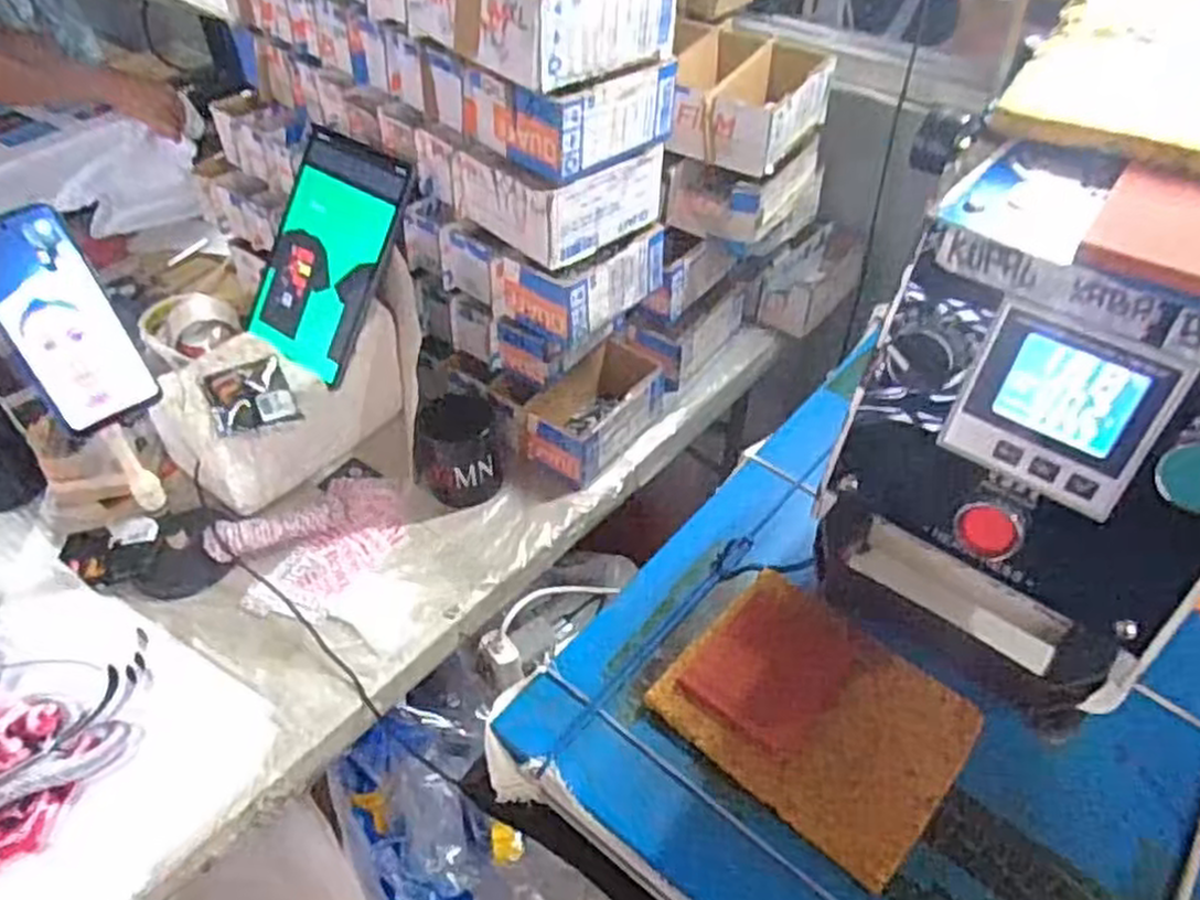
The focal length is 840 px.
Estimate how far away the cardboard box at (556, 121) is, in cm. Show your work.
Endpoints: (464, 128), (672, 119)
Real size ≈ 19.6 cm
Apparent size = √((672 − 464)² + (128 − 119)²) = 208 px
Distance from the camera = focal length × real size / apparent size = 840 × 19.6 / 208 = 79.2 cm
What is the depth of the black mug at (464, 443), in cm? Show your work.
Endpoints: (458, 392), (458, 509)
Real size ≈ 12.6 cm
Apparent size = 509 − 392 = 117 px
Distance from the camera = focal length × real size / apparent size = 840 × 12.6 / 117 = 90.5 cm
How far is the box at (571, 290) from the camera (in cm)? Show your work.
Endpoints: (491, 307), (664, 273)
Real size ≈ 18.3 cm
Apparent size = √((664 − 491)² + (307 − 273)²) = 176 px
Distance from the camera = focal length × real size / apparent size = 840 × 18.3 / 176 = 87.3 cm
